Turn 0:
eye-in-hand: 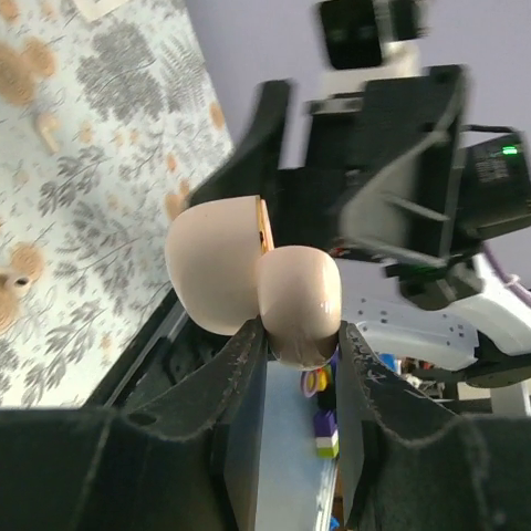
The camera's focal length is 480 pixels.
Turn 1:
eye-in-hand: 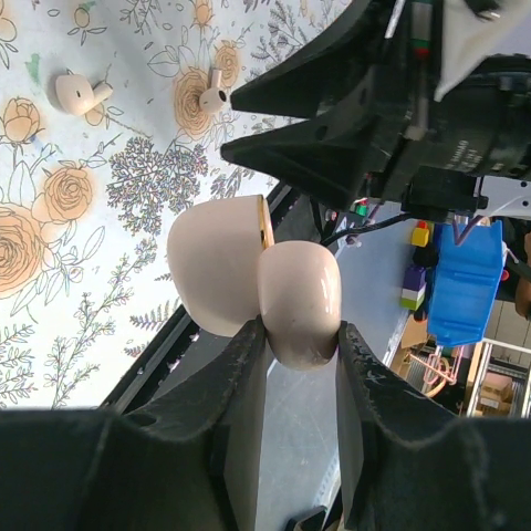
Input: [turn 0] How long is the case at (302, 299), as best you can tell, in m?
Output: ~0.035 m.
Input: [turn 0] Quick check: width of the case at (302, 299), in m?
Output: ~0.022 m.
